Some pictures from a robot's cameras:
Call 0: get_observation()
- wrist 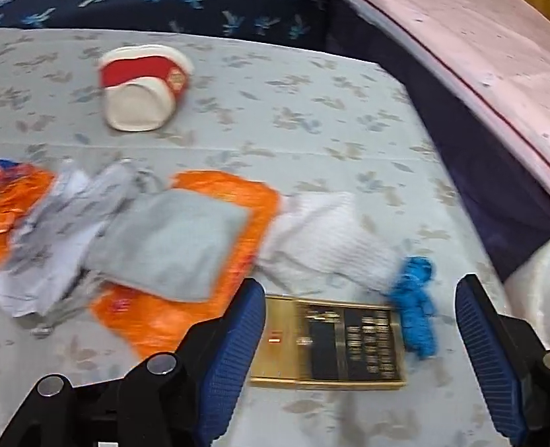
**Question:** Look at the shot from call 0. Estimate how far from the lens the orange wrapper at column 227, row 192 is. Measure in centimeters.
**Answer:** 26.4 centimetres

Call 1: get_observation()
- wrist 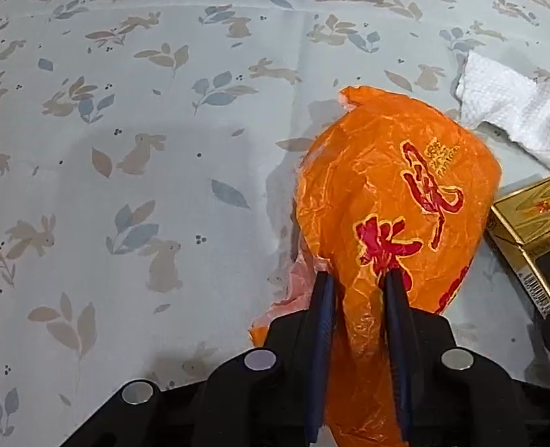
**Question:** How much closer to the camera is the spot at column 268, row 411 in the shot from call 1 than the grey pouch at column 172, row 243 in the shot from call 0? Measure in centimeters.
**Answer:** 15.2 centimetres

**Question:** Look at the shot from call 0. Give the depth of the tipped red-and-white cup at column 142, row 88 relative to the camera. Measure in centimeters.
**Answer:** 29.3 centimetres

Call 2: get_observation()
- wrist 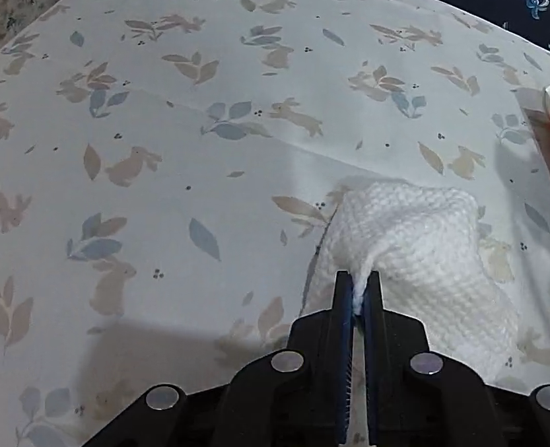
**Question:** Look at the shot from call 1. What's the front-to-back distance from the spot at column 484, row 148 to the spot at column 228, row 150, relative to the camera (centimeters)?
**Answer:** 3.2 centimetres

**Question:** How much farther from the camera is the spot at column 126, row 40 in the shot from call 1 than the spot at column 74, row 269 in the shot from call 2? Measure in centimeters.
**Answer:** 7.9 centimetres

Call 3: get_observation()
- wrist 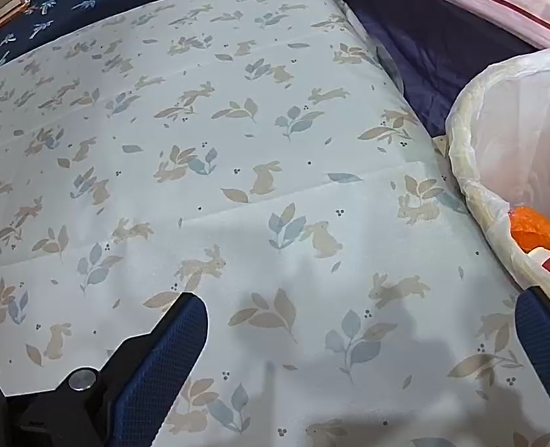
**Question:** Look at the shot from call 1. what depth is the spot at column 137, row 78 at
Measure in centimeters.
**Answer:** 20.8 centimetres

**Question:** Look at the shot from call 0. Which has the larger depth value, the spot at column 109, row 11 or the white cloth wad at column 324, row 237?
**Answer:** the spot at column 109, row 11

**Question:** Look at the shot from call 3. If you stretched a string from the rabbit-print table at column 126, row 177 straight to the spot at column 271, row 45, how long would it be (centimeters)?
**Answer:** 17.0 centimetres

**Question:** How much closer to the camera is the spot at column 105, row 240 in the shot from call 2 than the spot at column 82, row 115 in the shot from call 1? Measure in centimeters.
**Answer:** 4.1 centimetres

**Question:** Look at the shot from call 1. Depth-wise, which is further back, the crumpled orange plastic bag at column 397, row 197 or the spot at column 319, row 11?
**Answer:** the spot at column 319, row 11

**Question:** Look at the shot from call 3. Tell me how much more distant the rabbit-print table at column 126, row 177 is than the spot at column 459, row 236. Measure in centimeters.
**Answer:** 7.1 centimetres

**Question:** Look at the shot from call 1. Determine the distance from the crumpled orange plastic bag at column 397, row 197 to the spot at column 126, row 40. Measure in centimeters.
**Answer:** 19.8 centimetres

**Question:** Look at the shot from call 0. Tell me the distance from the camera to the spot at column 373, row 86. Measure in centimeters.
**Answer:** 44.2 centimetres

